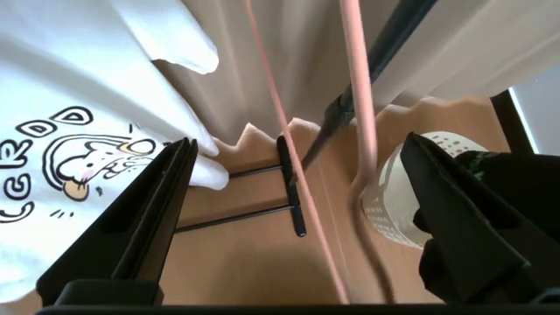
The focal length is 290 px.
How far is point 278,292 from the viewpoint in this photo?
40.86 inches

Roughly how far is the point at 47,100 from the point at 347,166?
103.9 centimetres

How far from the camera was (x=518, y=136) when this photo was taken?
1.189 meters

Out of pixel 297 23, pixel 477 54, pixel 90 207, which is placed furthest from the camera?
pixel 477 54

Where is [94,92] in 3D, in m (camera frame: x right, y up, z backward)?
(-0.197, 0.065, -0.295)

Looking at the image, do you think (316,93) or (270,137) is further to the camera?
(270,137)

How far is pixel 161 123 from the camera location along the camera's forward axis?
0.448 m

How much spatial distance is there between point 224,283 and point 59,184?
2.678 ft

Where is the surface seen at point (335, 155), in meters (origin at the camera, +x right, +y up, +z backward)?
(0.223, -0.002, -1.178)

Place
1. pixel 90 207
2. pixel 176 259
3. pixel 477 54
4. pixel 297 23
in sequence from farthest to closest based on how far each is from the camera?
pixel 176 259
pixel 477 54
pixel 297 23
pixel 90 207

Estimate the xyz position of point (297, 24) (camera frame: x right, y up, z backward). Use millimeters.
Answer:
(30, 243, -529)

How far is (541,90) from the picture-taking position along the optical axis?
108.0 cm

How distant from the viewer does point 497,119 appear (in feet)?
4.155

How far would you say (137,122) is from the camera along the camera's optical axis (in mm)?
388

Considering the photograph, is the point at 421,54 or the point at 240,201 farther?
the point at 240,201

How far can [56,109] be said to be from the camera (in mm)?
263

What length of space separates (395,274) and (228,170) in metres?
0.750

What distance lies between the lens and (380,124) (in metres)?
1.219

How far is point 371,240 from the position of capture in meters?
1.097

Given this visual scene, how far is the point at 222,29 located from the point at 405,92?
0.786 metres

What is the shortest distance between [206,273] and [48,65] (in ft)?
3.138

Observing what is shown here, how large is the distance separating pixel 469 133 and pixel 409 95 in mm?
370

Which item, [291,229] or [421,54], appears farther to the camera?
[291,229]
